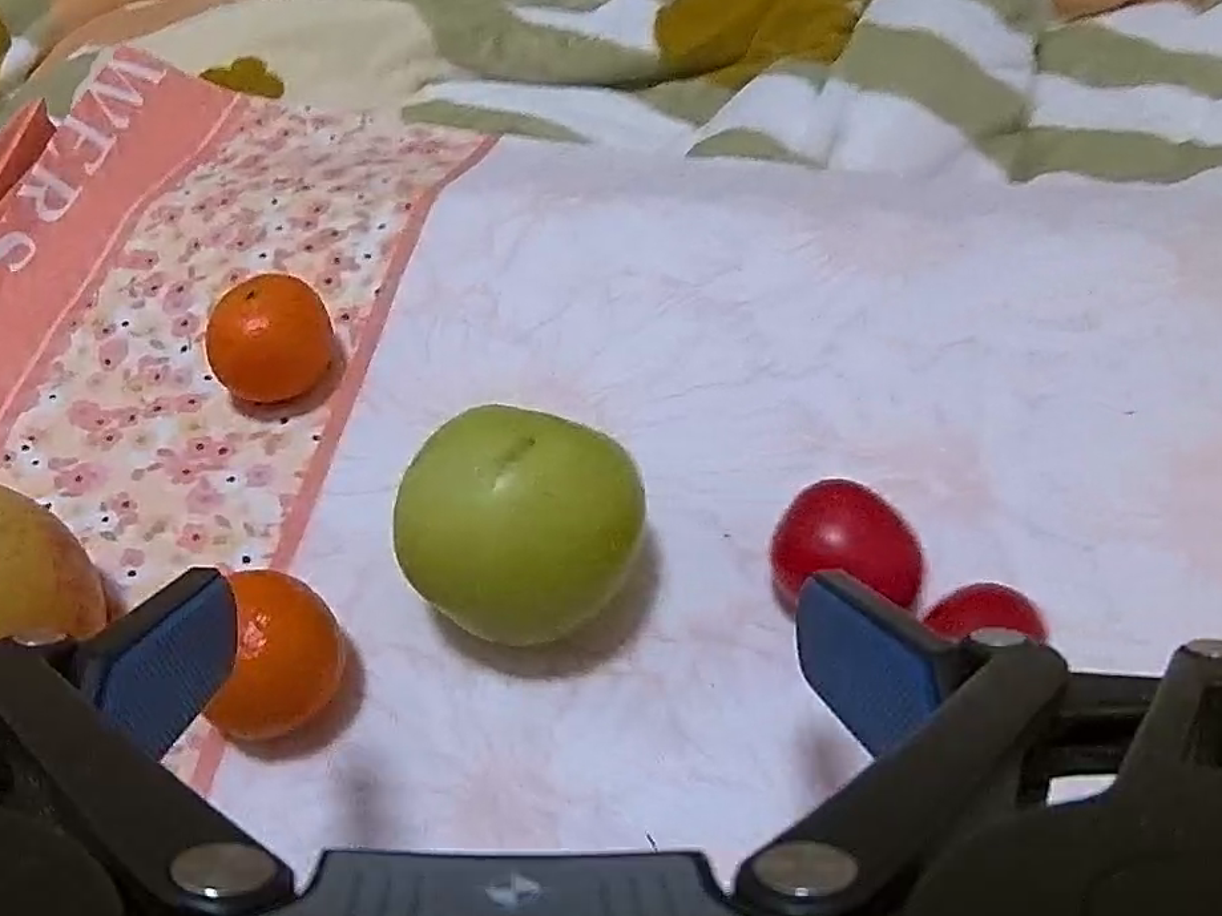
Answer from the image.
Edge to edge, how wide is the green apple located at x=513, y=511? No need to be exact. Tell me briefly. Looks like 50 millimetres.
